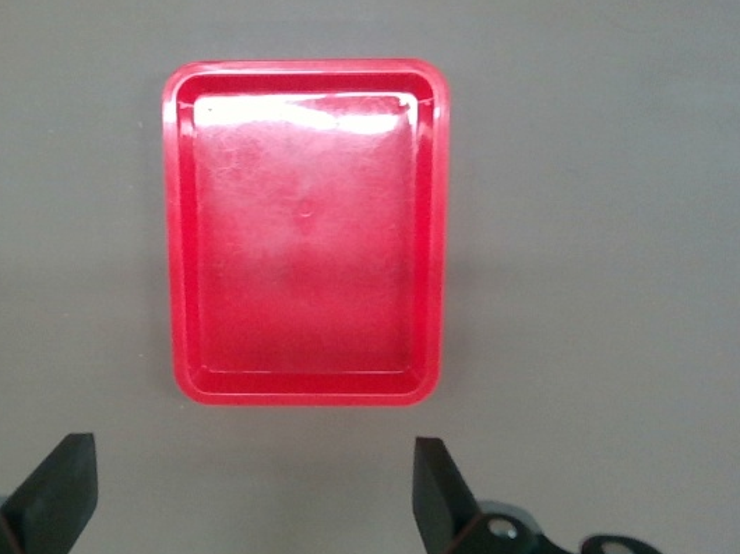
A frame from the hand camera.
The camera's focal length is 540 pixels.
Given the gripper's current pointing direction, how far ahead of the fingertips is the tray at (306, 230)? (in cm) approx. 38.5 centimeters
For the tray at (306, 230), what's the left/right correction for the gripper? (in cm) right by 2.4 centimeters
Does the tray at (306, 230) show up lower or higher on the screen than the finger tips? higher
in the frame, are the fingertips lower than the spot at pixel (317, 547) no
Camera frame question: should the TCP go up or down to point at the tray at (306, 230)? up
